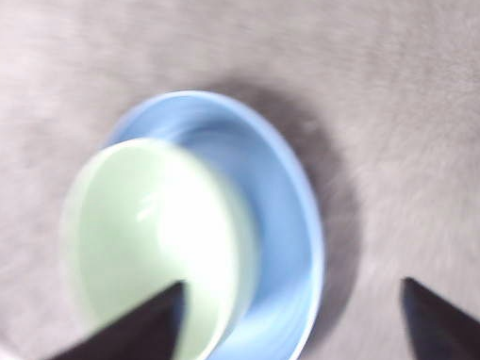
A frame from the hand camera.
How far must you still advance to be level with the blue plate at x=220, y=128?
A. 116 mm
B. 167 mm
B
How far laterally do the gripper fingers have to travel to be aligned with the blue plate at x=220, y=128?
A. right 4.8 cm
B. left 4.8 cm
B
